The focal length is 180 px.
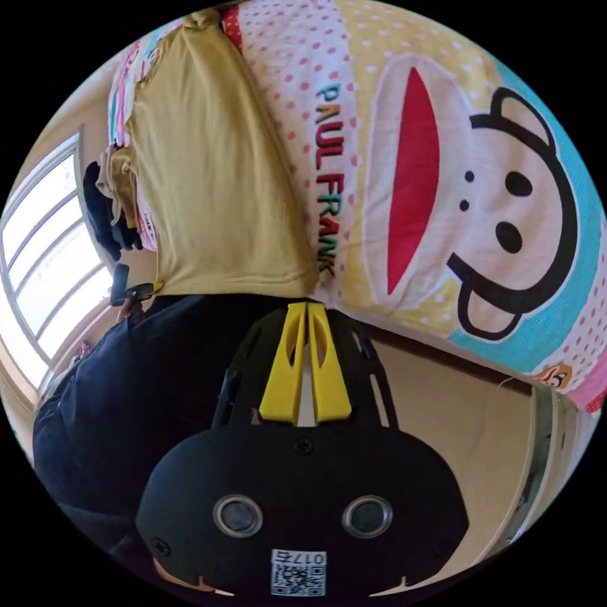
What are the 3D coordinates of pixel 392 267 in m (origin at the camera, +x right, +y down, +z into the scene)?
(0.077, -0.038, 0.143)

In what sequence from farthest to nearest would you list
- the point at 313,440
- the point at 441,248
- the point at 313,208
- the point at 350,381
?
1. the point at 313,208
2. the point at 441,248
3. the point at 350,381
4. the point at 313,440

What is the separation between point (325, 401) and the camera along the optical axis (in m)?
0.06

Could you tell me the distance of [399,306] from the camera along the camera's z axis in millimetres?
157

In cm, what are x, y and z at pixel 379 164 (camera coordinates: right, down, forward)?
(5.8, -11.4, 10.3)

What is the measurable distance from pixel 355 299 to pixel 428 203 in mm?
120

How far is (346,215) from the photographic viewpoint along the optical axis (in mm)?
144

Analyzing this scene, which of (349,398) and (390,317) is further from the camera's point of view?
(390,317)

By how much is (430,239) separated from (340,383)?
12.7 centimetres

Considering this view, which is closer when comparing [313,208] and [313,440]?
[313,440]

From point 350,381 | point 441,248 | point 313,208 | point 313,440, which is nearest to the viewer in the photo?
point 313,440

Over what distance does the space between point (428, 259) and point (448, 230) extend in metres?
0.03

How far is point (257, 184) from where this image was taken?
14.6cm

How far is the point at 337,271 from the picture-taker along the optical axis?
0.18 meters

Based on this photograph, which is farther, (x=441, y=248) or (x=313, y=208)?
(x=313, y=208)

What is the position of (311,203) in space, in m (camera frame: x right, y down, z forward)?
(0.006, -0.104, 0.154)

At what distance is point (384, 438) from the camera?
45 mm

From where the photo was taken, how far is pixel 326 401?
2.49 inches

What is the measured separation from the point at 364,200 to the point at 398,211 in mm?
30

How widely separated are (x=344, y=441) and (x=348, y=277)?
0.16m

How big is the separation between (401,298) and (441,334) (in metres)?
0.06

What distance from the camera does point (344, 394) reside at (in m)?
0.07

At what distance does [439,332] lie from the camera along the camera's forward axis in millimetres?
151
